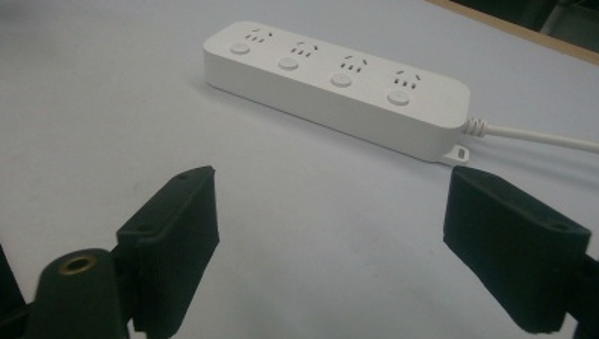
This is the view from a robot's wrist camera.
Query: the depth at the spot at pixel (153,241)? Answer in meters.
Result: 0.063 meters.
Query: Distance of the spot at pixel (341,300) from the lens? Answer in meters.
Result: Maybe 0.160 meters.
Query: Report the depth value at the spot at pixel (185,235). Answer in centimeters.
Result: Maybe 7.4 centimeters.
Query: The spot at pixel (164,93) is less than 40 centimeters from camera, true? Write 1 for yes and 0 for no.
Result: 1
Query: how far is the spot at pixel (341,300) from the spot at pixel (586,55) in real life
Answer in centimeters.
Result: About 44.2 centimeters apart.
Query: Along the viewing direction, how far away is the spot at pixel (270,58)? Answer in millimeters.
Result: Its depth is about 249 millimeters.
